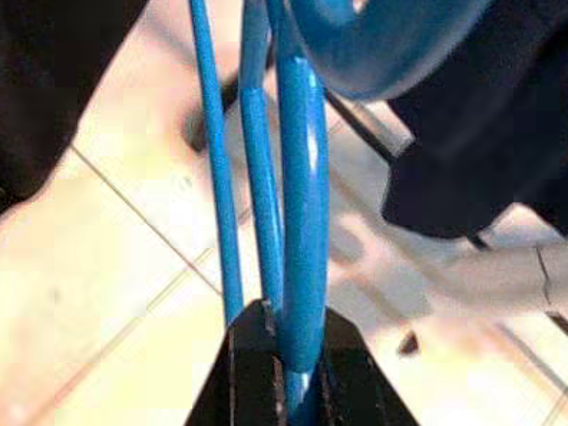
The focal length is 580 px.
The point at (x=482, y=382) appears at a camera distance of 85.9 cm.
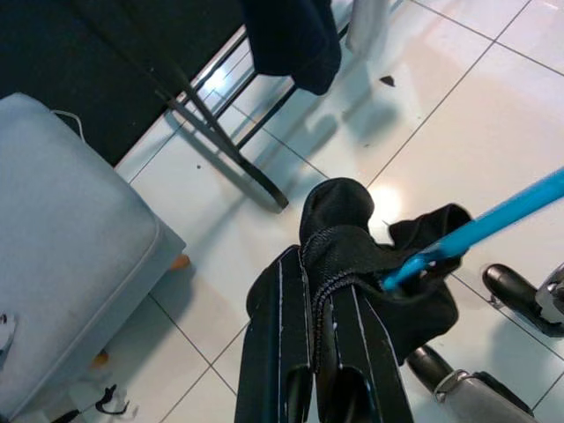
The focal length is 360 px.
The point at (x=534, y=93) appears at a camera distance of 85.8 cm.
